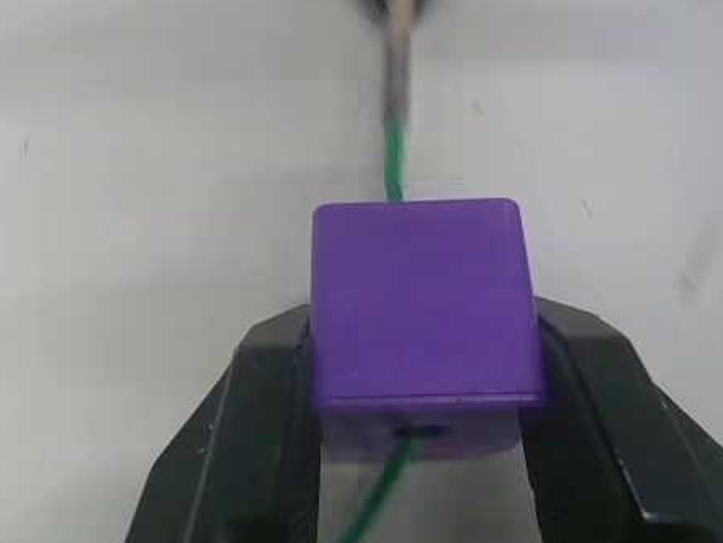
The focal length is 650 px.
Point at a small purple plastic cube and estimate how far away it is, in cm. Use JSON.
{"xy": [421, 305], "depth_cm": 8.1}
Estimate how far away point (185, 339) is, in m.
0.109
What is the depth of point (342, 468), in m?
0.097
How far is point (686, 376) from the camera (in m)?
0.103
